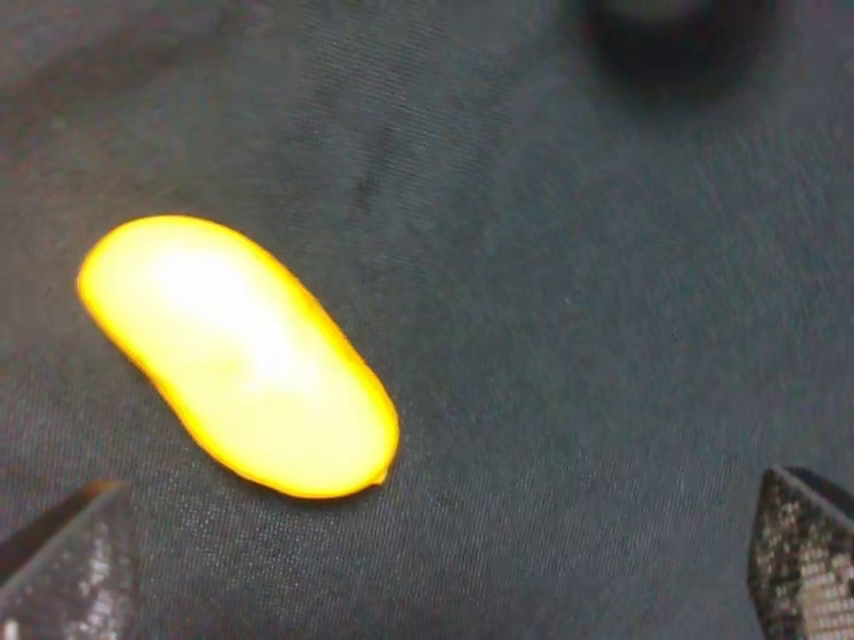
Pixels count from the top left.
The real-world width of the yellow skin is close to six centimetres.
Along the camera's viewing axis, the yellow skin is twenty-five centimetres out.
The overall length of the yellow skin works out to twelve centimetres.
